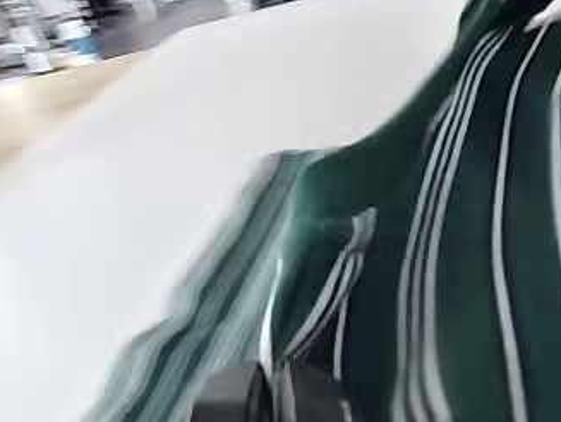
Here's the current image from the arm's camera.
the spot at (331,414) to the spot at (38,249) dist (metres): 0.350
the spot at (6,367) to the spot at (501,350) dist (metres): 0.241
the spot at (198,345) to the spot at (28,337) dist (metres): 0.114
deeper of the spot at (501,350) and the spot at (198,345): spot at (198,345)
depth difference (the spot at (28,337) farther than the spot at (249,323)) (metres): 0.044
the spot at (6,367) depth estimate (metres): 0.260
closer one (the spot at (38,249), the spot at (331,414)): spot at (331,414)
